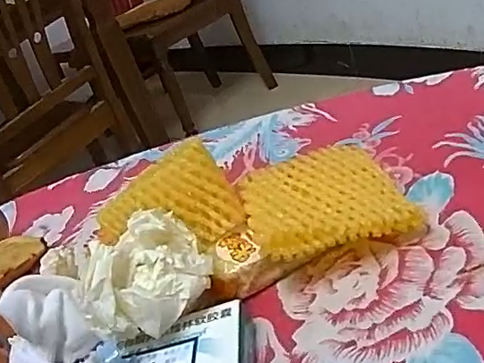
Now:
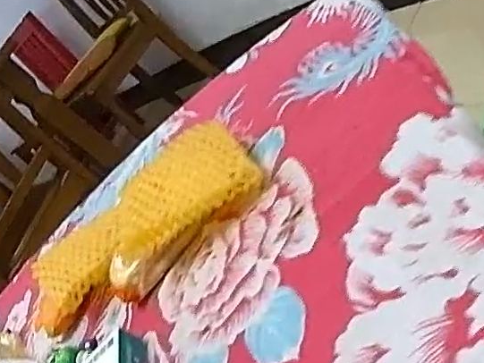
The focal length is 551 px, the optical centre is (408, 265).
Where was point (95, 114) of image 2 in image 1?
[140, 58]
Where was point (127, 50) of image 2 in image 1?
[198, 13]
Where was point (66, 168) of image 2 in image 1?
[102, 98]
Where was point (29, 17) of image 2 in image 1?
out of view
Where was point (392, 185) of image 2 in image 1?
out of view
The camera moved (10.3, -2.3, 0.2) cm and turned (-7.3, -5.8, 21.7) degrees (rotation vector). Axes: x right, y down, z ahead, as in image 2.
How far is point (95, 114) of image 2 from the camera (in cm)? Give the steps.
Same point in image 1: (140, 58)
Lens distortion: too large to triangulate
Depth: about 149.5 cm
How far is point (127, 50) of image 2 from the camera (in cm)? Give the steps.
Same point in image 1: (198, 13)
Lens distortion: too large to triangulate
Depth: about 152.0 cm
